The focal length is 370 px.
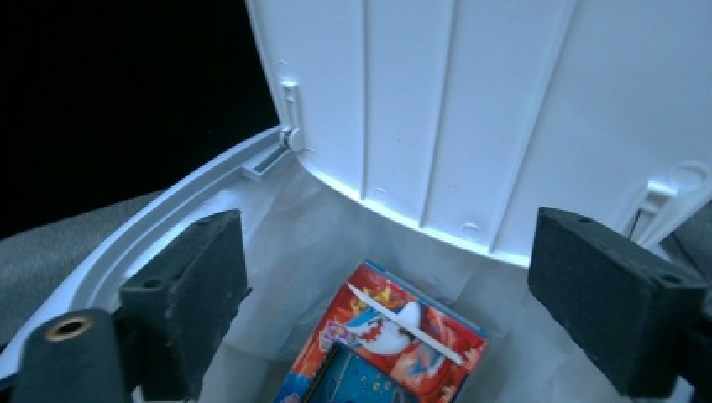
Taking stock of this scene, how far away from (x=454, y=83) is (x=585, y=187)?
5.5 centimetres

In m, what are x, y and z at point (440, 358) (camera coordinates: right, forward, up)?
(0.049, 0.208, -0.090)

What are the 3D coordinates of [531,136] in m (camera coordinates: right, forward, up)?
(0.058, 0.119, 0.021)

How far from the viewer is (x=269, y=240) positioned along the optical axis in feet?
0.675

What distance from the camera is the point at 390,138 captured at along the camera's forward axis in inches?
6.13

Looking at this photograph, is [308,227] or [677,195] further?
[308,227]

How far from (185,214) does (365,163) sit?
0.276 feet

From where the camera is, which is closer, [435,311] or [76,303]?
[76,303]

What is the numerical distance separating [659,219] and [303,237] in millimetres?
168

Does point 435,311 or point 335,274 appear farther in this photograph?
point 335,274

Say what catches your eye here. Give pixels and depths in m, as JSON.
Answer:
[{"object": "packet", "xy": [395, 353], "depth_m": 0.219}]

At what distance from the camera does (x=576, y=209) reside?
126 mm

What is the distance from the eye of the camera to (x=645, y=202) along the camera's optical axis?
0.359ft

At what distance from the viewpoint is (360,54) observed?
139 mm

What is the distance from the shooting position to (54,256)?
51.68 inches

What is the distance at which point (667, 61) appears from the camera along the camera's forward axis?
0.085 metres

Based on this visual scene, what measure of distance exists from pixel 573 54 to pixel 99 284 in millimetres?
170

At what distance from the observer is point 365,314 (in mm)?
227
